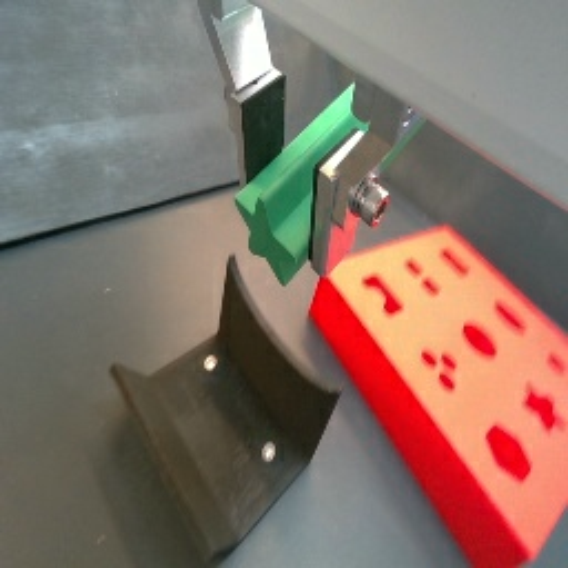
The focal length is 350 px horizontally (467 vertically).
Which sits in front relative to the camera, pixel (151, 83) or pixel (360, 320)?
Pixel (360, 320).
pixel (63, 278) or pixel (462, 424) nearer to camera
Pixel (462, 424).
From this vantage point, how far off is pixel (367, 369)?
31.9 cm.
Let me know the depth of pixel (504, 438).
28.3 cm.
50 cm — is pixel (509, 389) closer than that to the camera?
Yes.
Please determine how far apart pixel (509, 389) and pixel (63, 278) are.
41.8 cm.
